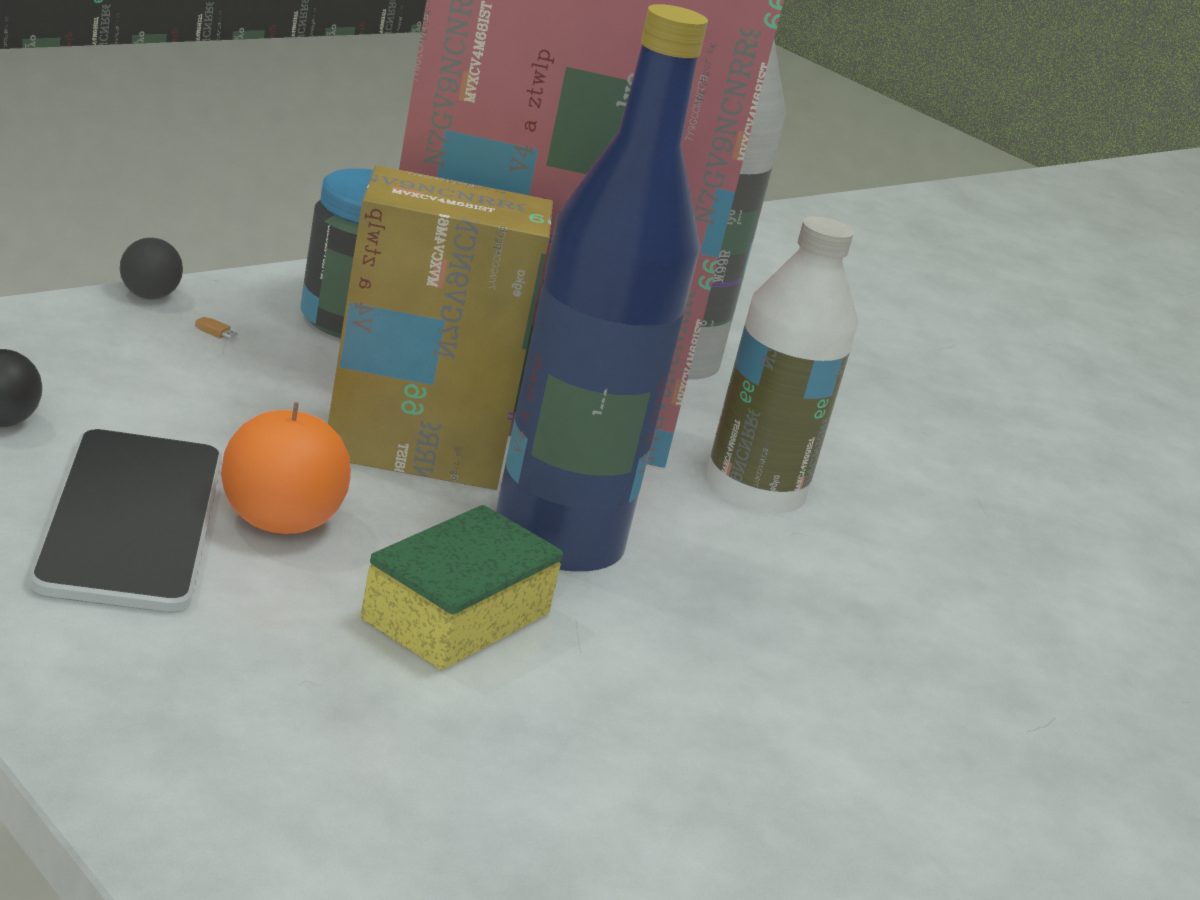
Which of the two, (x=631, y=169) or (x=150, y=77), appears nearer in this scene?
(x=631, y=169)

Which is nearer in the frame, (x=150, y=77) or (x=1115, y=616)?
(x=1115, y=616)

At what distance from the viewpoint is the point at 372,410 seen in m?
1.049

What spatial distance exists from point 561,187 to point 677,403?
0.499ft

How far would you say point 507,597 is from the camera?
36.30 inches

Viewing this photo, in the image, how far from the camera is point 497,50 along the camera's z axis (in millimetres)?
1026

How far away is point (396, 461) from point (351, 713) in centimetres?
23.5

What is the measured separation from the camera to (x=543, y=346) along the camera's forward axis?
3.172 ft

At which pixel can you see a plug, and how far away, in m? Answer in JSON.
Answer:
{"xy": [215, 328], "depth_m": 1.169}

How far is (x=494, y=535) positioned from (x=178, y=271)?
1.178ft

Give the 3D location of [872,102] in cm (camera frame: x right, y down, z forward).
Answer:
(68.8, -87.7, 467.3)

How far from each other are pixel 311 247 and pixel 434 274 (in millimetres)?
211

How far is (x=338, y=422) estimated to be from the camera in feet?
3.454

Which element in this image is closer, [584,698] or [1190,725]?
[584,698]

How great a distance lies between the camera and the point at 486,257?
39.58 inches

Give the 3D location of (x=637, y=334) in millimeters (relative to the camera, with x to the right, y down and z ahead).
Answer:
(19, -59, 947)

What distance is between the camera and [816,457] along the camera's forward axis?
3.666ft

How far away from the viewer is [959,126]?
15.114 feet
